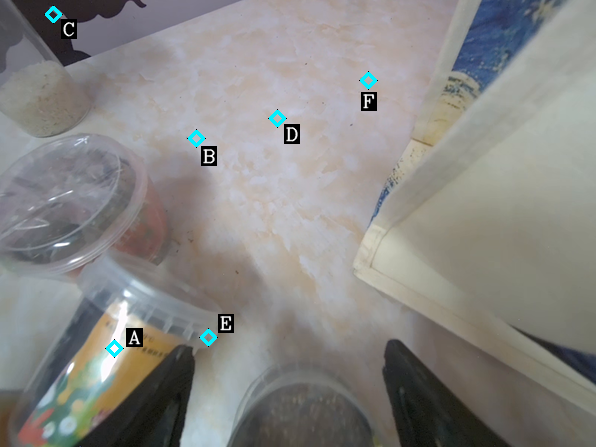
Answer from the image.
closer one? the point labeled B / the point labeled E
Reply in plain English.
The point labeled E is the nearer one.
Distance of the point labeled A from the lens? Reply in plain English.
9.7cm or so.
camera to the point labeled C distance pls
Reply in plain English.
The camera is 30.7cm from the point labeled C.
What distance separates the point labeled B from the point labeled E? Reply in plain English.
Roughly 17.8cm.
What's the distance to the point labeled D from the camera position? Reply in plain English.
Close to 24.3cm.
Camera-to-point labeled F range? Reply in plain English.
Roughly 26.9cm from the viewpoint.
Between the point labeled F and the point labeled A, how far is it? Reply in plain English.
Best guess: 29.5cm.
